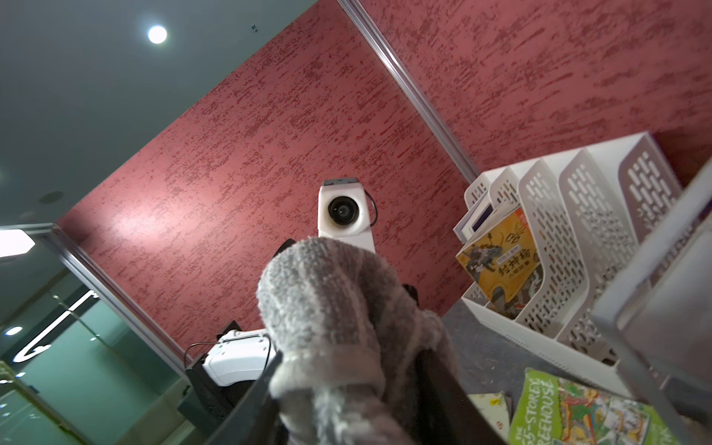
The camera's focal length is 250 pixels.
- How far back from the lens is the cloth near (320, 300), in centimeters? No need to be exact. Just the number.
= 7
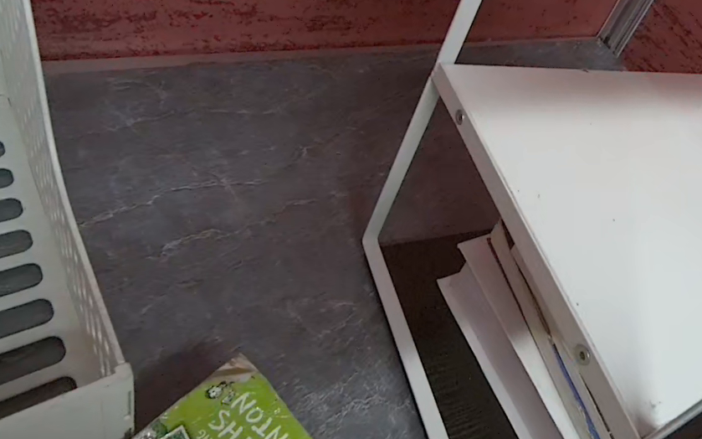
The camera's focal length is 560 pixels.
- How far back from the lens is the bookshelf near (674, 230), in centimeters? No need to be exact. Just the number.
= 27
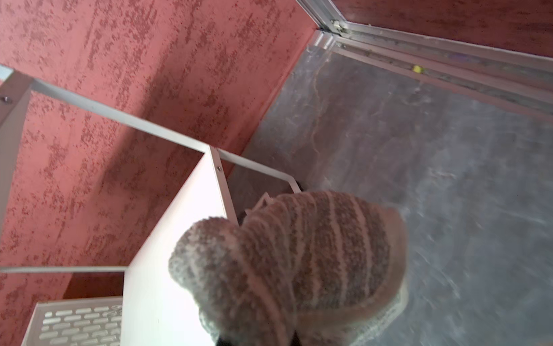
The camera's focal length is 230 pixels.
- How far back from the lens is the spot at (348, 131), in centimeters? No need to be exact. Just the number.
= 35
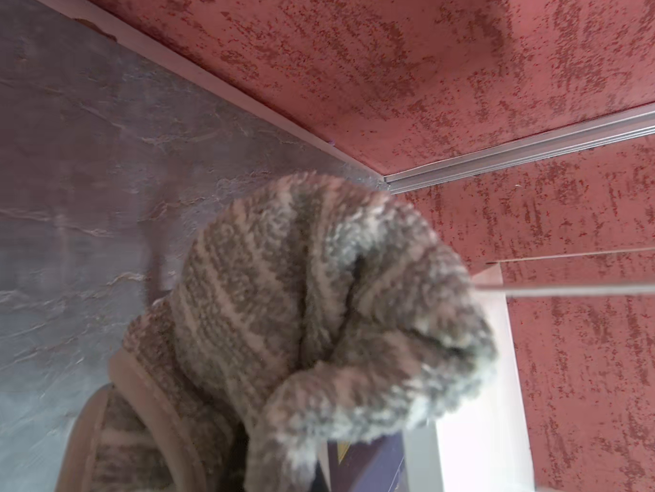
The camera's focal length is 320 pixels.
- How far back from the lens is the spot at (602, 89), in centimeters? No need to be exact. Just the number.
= 46
